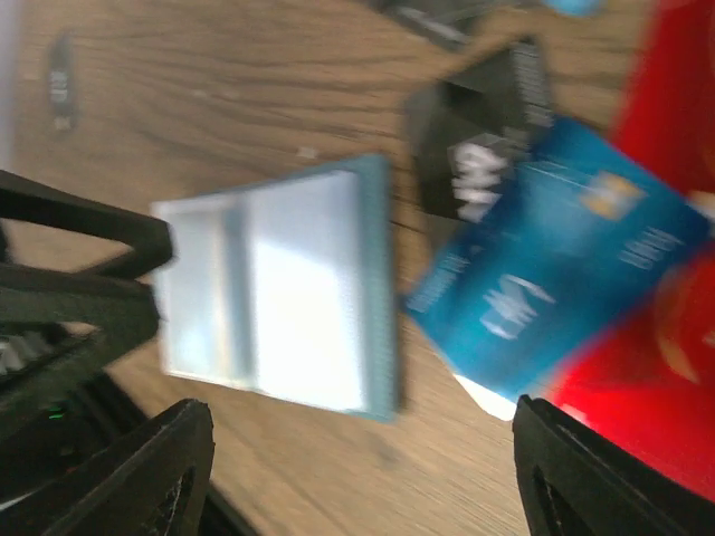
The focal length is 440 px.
In the real scene, the bright blue card at (x=558, y=257) and the black card at (x=480, y=146) are separated by 45 mm, point to point.
Relative to the camera, the black card at (x=480, y=146) sits at a depth of 147 mm.
Measured from the camera, the farther of pixel (x=565, y=286) and pixel (x=391, y=37) is pixel (x=391, y=37).
